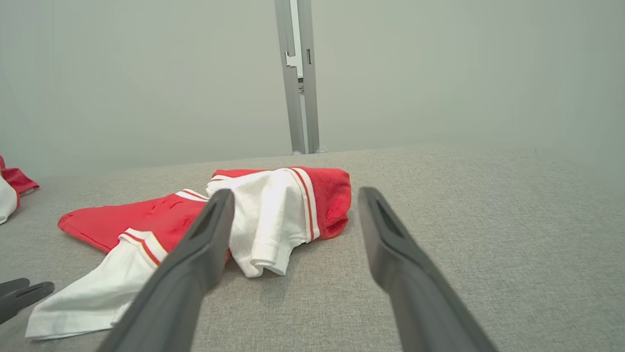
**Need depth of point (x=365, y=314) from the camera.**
250 millimeters.

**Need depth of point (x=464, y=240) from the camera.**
316 millimeters.

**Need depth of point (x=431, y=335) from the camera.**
65 millimeters.

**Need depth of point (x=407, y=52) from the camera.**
747 millimeters.

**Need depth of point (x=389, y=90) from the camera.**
791 millimeters.

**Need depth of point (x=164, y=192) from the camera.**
435 millimeters.

